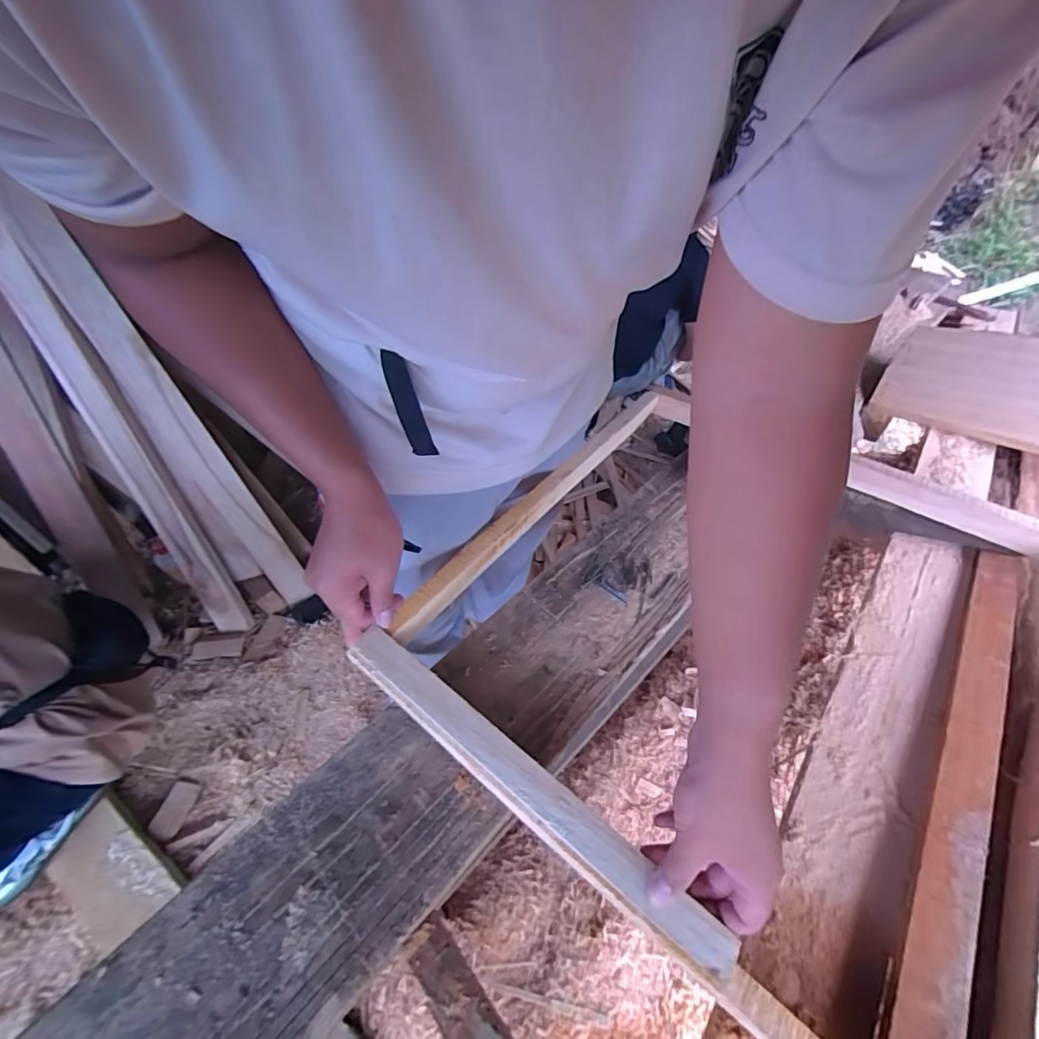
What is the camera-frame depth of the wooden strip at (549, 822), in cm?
41.3
